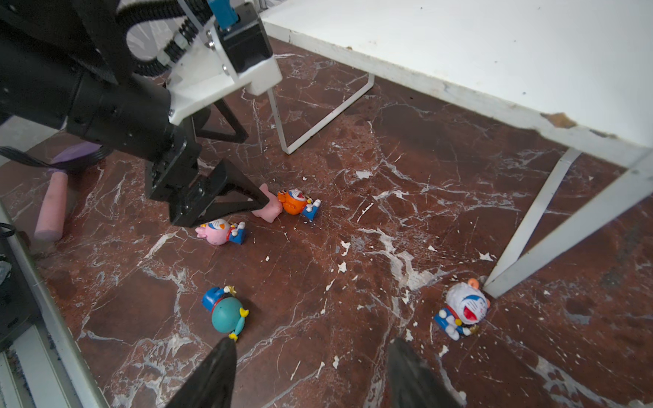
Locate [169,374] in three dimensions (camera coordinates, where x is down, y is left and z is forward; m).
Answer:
(0.146, 0.144, 0.219)

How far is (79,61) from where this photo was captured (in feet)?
0.454

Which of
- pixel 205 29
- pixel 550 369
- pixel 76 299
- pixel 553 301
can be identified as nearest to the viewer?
pixel 205 29

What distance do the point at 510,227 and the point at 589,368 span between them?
0.119 m

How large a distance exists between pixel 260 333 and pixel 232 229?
109mm

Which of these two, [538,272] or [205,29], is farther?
[538,272]

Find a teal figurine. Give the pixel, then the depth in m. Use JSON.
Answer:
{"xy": [227, 313], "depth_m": 0.223}

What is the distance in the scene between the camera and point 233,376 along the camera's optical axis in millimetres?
88

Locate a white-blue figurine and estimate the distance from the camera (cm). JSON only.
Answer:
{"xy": [463, 307], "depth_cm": 21.5}

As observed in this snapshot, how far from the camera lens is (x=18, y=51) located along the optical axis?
122 mm

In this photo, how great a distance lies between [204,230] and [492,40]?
0.969 feet

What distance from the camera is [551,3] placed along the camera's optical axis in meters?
0.196

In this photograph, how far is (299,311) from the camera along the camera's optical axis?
244 millimetres

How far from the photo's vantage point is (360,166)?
0.344 metres

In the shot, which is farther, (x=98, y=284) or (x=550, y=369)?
(x=98, y=284)

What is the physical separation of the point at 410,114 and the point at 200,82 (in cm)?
31.0

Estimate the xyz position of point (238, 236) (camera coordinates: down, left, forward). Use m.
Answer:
(0.035, 0.100, 0.277)

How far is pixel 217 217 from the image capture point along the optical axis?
0.223 metres

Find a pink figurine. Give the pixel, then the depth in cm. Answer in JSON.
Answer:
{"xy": [220, 231], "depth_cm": 27.1}

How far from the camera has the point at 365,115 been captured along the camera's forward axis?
0.403m
